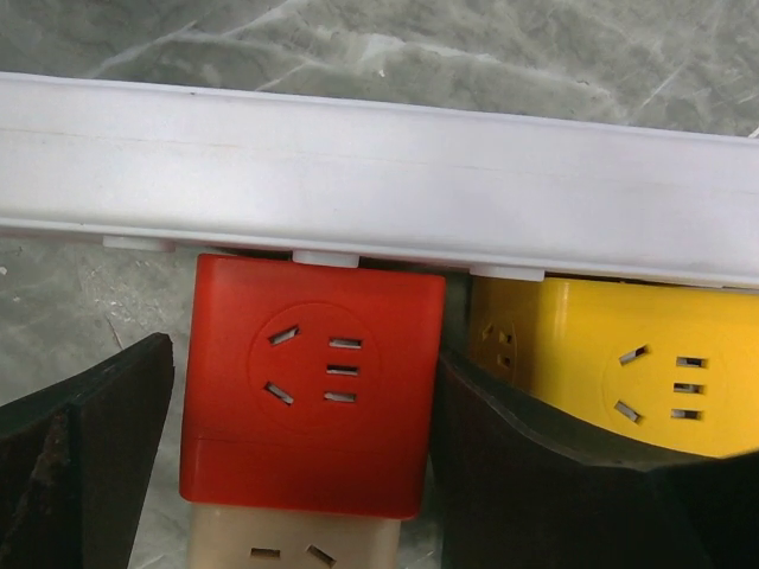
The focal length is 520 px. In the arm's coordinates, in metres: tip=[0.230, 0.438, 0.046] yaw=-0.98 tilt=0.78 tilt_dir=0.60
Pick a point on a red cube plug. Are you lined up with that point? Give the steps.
Red cube plug: pixel (316, 337)
Where the gripper would land if lowered straight down: (293, 346)
Offset right in the image ≈ 0.006 m
Offset up in the image ≈ 0.009 m
Image right, in the arm's axes = (cos(yaw), sin(yaw)) = (cos(-0.98), sin(-0.98)) = (0.557, -0.830)
Image up, in the arm's axes = (-sin(yaw), cos(yaw)) = (0.830, 0.557)
Move = offset right × image right + offset up × image up = 0.006 × (0.557, -0.830) + 0.009 × (0.830, 0.557) = (0.011, 0.000) m
New position = tip + move = (0.230, 0.438) + (0.011, 0.000) = (0.241, 0.438) m
Distance to move = √(0.011² + 0.000²) = 0.011 m
Lined up (within 0.02 m)? 0.011 < 0.02, so yes
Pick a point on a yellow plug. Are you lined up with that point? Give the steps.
Yellow plug: pixel (648, 356)
Where the gripper would land if lowered straight down: (293, 346)
Offset right in the image ≈ 0.086 m
Offset up in the image ≈ 0.004 m
Image right, in the arm's axes = (cos(yaw), sin(yaw)) = (cos(-0.98), sin(-0.98)) = (0.557, -0.830)
Image up, in the arm's axes = (-sin(yaw), cos(yaw)) = (0.830, 0.557)
Move = offset right × image right + offset up × image up = 0.086 × (0.557, -0.830) + 0.004 × (0.830, 0.557) = (0.051, -0.069) m
New position = tip + move = (0.230, 0.438) + (0.051, -0.069) = (0.281, 0.369) m
Distance to move = √(0.051² + (-0.069)²) = 0.086 m
Lined up (within 0.02 m)? 0.086 ≥ 0.02, so no
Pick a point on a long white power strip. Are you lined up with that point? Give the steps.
Long white power strip: pixel (134, 165)
Where the gripper would land if lowered straight down: (293, 346)
Offset right in the image ≈ -0.028 m
Offset up in the image ≈ 0.046 m
Image right, in the arm's axes = (cos(yaw), sin(yaw)) = (cos(-0.98), sin(-0.98)) = (0.557, -0.830)
Image up, in the arm's axes = (-sin(yaw), cos(yaw)) = (0.830, 0.557)
Move = offset right × image right + offset up × image up = -0.028 × (0.557, -0.830) + 0.046 × (0.830, 0.557) = (0.023, 0.049) m
New position = tip + move = (0.230, 0.438) + (0.023, 0.049) = (0.253, 0.487) m
Distance to move = √(0.023² + 0.049²) = 0.054 m
Lined up (within 0.02 m)? 0.054 ≥ 0.02, so no
